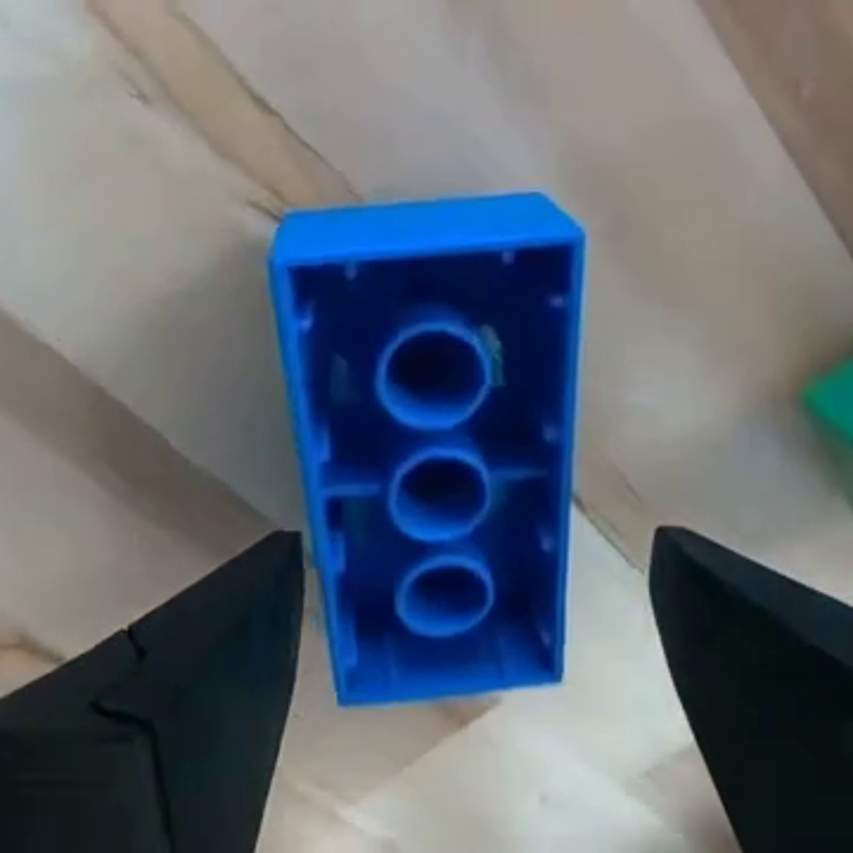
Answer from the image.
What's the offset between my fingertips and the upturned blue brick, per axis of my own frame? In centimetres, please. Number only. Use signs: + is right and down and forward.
(-0.9, -2.1, -1.0)
